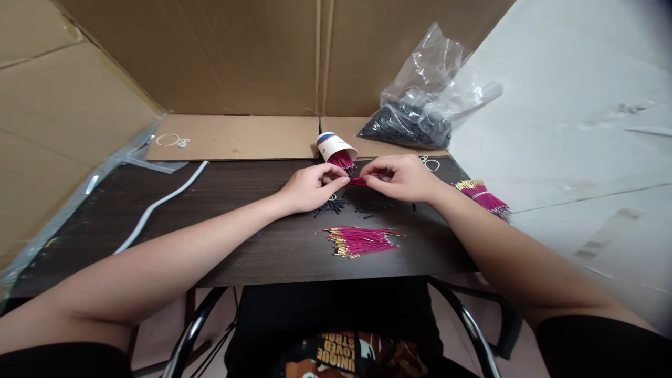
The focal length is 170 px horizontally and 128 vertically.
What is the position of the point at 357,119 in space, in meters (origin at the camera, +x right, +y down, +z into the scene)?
(0.080, -0.273, 0.491)

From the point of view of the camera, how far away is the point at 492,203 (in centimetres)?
32.3

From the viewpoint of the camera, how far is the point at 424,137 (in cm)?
37.1

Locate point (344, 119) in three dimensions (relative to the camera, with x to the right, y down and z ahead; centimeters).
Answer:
(4.4, -27.2, 48.8)

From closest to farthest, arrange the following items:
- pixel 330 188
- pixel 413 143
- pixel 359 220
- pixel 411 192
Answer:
pixel 411 192
pixel 330 188
pixel 359 220
pixel 413 143

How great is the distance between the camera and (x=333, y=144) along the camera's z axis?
33.6 centimetres

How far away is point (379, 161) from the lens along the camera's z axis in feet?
0.907

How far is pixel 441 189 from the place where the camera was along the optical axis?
0.245m

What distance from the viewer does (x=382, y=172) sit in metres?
0.320

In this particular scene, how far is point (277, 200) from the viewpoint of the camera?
257 mm

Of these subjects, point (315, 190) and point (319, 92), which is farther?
point (319, 92)

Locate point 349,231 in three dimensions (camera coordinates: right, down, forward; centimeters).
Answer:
(3.4, 9.4, 28.9)

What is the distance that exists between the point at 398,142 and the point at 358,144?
0.097 meters

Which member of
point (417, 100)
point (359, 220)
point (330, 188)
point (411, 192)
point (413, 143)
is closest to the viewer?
point (411, 192)

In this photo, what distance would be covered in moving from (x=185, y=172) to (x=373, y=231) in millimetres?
402

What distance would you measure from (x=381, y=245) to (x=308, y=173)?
0.199 metres

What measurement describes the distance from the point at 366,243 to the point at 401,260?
0.066 meters

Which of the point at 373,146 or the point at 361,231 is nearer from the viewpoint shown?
the point at 361,231

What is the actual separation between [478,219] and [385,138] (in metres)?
0.292

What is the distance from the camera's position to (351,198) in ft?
1.106

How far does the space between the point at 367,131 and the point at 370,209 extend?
0.261m

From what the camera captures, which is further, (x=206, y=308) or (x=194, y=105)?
(x=194, y=105)

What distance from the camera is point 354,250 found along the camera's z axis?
27.1cm
